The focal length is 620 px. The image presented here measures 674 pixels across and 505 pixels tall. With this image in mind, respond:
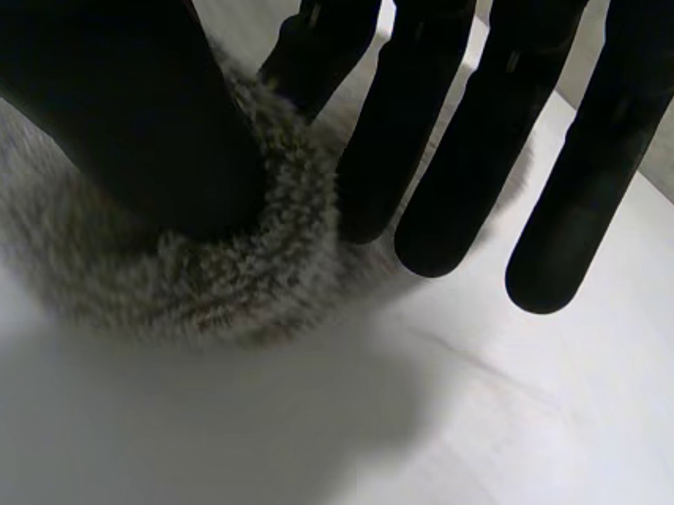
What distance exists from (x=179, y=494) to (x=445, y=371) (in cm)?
9.8

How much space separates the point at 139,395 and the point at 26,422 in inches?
0.88

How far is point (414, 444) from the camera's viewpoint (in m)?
0.162

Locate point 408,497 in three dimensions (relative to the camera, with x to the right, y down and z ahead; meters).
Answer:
(0.017, 0.060, 0.148)

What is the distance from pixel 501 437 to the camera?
184mm

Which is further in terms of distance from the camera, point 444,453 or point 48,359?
point 444,453

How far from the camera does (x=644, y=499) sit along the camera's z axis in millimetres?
202

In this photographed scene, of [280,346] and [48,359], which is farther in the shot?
[280,346]

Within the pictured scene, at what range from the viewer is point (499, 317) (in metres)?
0.233

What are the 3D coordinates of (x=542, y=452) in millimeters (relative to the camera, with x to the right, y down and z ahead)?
(64, 63, 190)

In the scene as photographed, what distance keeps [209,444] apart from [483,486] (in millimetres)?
79

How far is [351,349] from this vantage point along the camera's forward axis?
17.3cm

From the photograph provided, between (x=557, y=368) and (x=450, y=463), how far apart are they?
86 millimetres

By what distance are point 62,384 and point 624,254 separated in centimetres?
34.8

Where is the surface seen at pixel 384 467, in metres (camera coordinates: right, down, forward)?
(0.012, 0.053, 0.150)

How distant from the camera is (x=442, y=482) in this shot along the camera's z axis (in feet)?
0.518

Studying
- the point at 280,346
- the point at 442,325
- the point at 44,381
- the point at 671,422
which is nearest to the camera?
the point at 44,381

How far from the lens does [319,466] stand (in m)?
0.141

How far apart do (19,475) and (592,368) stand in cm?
21.2

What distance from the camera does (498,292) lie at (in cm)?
24.5

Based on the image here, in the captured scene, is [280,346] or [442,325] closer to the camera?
[280,346]

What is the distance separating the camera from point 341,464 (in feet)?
0.473

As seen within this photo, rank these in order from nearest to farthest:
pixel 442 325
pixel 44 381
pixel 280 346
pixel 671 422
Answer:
pixel 44 381, pixel 280 346, pixel 442 325, pixel 671 422
